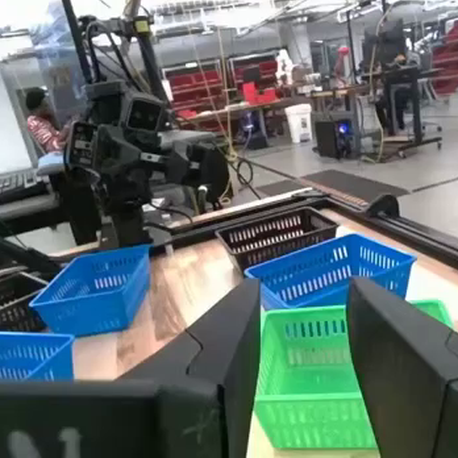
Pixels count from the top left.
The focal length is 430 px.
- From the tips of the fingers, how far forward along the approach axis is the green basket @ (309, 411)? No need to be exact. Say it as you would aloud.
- thirteen centimetres
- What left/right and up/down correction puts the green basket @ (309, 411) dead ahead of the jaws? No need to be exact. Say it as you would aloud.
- two centimetres to the right / sixteen centimetres down
